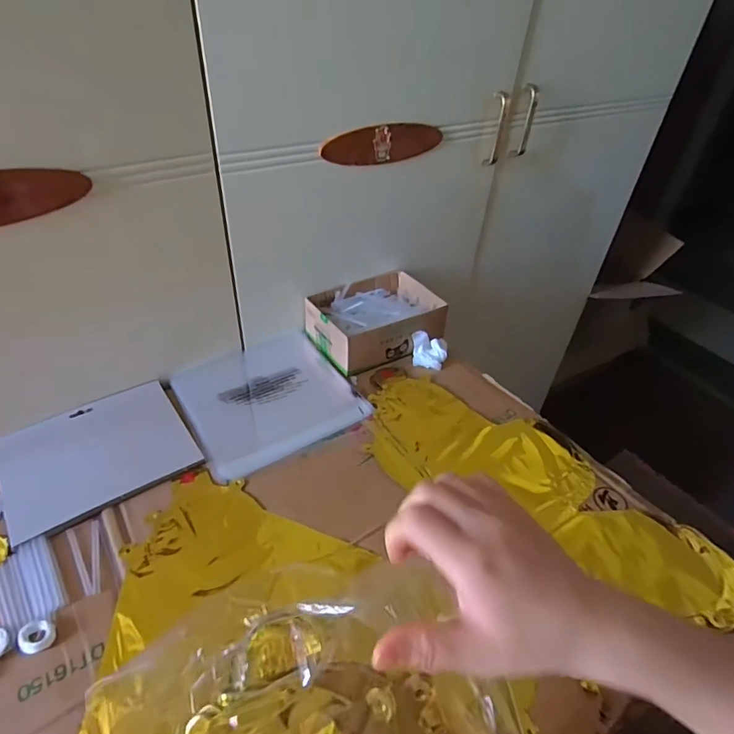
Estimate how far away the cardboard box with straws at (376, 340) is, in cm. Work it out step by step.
Opposite edges: (313, 343), (443, 300)
Real span ~ 21.6 cm
Span in pixels = sqrt((443 - 313)**2 + (343 - 300)**2) = 137 px
Focal length ~ 480 px
Depth = focal length * real span / span in pixels = 480 * 21.6 / 137 = 75.7 cm
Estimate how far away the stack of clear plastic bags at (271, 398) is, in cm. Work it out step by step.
Opposite edges: (211, 474), (367, 401)
Real span ~ 23.5 cm
Span in pixels = sqrt((367 - 211)**2 + (474 - 401)**2) = 172 px
Depth = focal length * real span / span in pixels = 480 * 23.5 / 172 = 65.6 cm
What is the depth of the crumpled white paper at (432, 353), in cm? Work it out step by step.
Opposite edges: (425, 331), (425, 369)
Real span ~ 5.6 cm
Span in pixels = 369 - 331 = 38 px
Depth = focal length * real span / span in pixels = 480 * 5.6 / 38 = 70.7 cm
